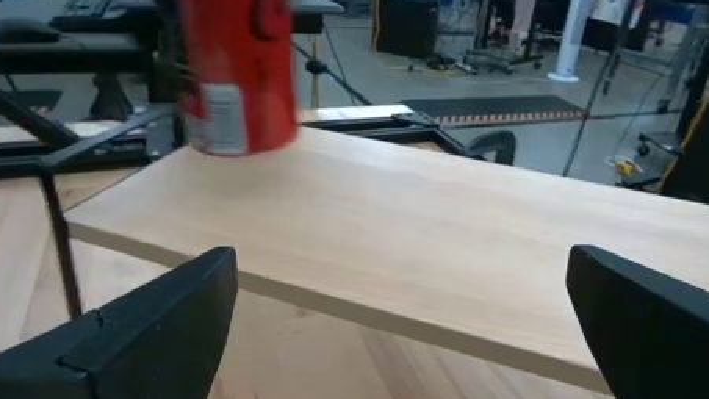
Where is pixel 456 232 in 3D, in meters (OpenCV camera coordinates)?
(0.060, 0.019, 0.300)

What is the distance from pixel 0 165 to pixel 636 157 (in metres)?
3.139

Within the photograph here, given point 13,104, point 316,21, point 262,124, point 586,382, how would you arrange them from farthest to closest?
point 316,21 > point 13,104 > point 262,124 > point 586,382

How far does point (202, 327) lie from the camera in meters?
0.089

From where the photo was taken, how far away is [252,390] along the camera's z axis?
0.371 metres

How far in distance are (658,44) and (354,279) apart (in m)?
5.164

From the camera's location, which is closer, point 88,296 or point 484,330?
point 484,330

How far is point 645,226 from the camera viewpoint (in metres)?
0.324

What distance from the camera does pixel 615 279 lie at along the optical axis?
0.295 feet

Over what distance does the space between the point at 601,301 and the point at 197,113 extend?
0.233 metres

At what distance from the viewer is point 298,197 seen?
322mm

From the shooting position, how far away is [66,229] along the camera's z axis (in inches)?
11.26

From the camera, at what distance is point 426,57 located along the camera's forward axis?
4.572m

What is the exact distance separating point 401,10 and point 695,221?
14.722 ft

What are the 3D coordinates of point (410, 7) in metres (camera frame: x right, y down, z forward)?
(0.501, -1.710, 4.440)

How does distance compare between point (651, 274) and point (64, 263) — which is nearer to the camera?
point (651, 274)

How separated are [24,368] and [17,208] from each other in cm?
60.2

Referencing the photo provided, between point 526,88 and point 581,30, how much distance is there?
2.646 feet

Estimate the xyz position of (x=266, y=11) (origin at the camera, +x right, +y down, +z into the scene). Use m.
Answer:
(-0.045, -0.096, 0.256)

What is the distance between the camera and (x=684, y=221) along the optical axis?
1.088 ft

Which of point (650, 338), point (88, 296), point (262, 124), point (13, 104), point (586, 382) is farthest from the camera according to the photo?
point (13, 104)

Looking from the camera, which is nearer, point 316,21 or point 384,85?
point 316,21

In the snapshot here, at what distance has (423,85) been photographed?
3882mm
